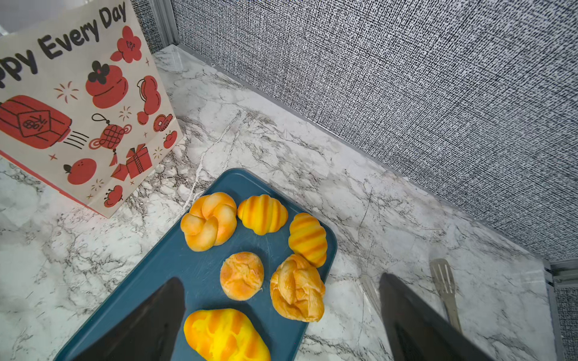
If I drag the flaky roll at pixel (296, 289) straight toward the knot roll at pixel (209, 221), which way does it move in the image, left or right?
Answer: Left
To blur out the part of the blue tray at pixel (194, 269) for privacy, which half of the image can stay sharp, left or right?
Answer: Right
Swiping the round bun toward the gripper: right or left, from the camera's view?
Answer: Right
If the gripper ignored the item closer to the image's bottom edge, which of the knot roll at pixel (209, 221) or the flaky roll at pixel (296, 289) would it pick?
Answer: The knot roll
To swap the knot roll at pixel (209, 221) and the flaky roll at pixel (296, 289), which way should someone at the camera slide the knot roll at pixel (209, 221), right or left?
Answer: Right
